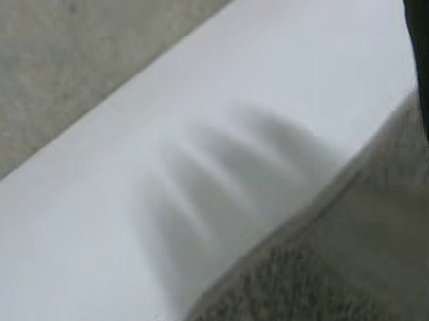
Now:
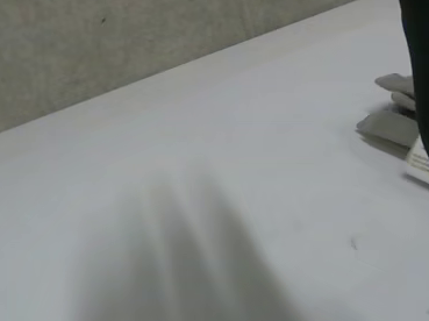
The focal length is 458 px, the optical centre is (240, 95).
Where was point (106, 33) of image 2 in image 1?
[80, 24]
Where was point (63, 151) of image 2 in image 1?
[81, 199]
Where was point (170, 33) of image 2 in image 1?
[160, 0]
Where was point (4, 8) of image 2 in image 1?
out of view
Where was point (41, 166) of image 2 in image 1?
[58, 232]
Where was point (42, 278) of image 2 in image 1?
out of view
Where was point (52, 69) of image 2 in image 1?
[28, 90]
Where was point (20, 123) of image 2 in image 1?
[11, 170]
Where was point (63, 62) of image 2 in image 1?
[38, 77]
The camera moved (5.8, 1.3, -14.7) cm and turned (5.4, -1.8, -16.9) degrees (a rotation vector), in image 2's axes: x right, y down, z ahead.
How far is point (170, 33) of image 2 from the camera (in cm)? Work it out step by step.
Same point in image 1: (160, 0)
Lens distortion: small
With the camera's turn undone = (160, 0) rotated by (-5.4, 1.8, 16.9) degrees = (200, 27)
Shift in x = 200 − 170 = 30 px
Pixels from centre = 200 − 240 = -40 px
Depth = (focal length × move right − pixels from centre × move ahead) / shift = (458 × 5.8 − (-40) × (-14.7)) / 30 = (2656.4 − 588) / 30 = 2068.4 / 30 = 68.9 cm
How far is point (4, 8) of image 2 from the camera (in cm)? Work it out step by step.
Same point in image 1: out of view, so can't triangulate
Depth ≈ 60.9 cm
